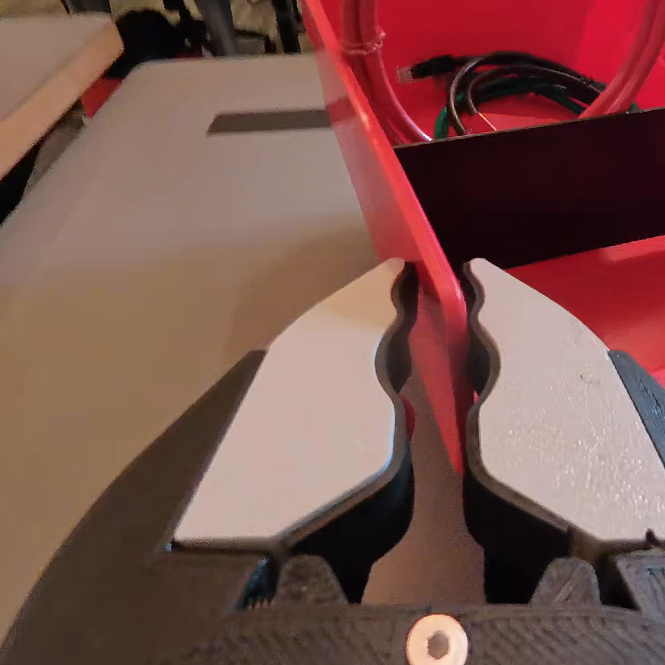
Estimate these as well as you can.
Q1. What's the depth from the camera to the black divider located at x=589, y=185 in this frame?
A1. ~18.7 centimeters

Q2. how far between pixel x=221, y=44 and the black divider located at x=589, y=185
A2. ~223.2 centimeters

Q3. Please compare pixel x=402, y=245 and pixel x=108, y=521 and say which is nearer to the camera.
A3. Pixel x=108, y=521

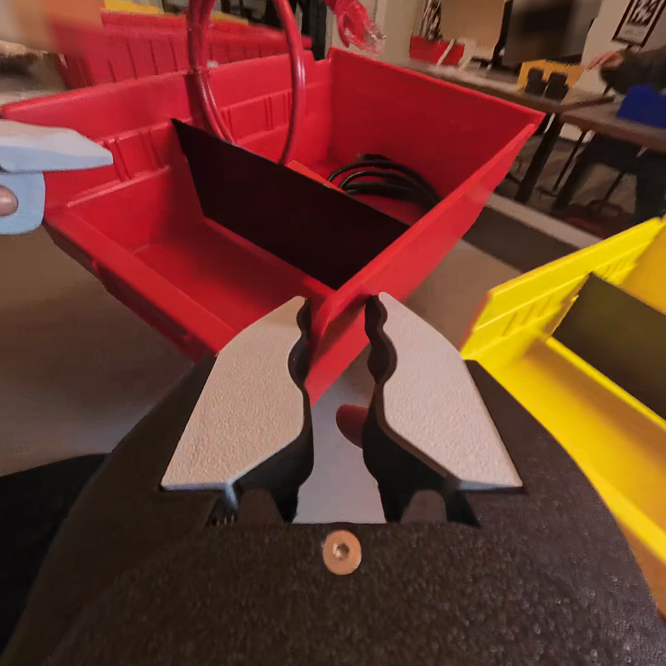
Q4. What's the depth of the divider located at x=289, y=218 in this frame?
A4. ~21.4 centimeters

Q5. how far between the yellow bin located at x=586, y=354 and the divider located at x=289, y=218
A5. ~27.9 centimeters

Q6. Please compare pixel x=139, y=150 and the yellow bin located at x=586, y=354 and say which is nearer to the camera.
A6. Pixel x=139, y=150

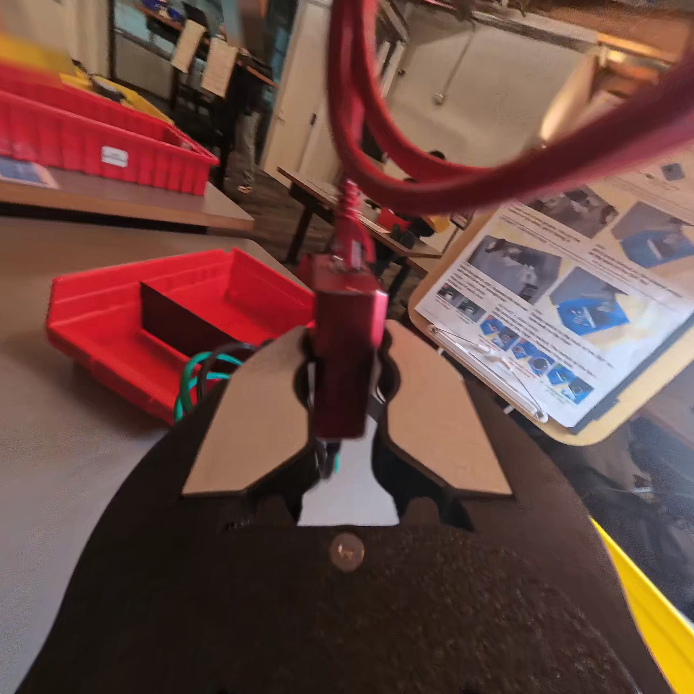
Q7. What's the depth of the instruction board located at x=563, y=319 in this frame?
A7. ~42.3 centimeters

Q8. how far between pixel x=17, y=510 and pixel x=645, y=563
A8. ~261.2 centimeters

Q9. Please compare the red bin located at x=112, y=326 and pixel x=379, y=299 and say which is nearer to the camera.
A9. Pixel x=379, y=299

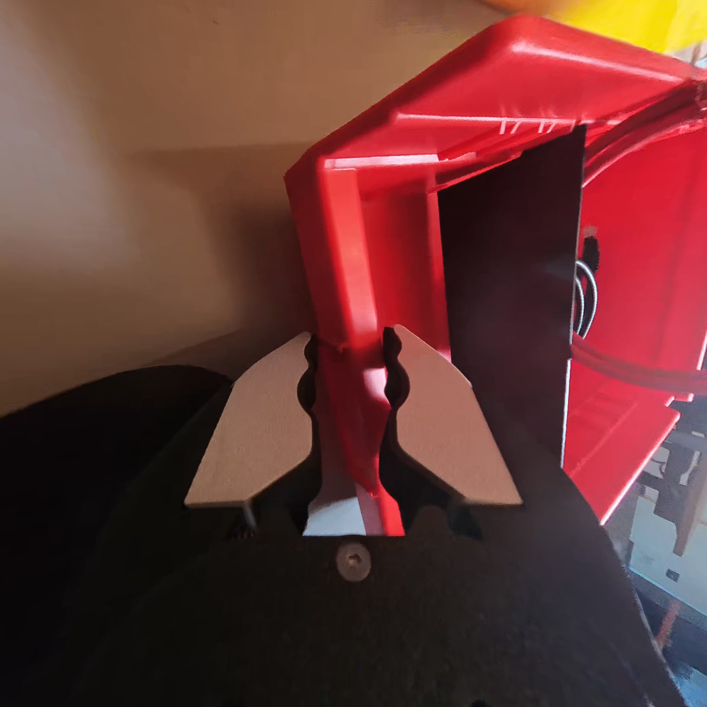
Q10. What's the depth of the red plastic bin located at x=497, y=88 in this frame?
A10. ~7.7 centimeters

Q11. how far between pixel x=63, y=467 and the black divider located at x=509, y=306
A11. ~20.3 centimeters

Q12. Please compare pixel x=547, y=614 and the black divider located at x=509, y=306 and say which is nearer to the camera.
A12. Pixel x=547, y=614

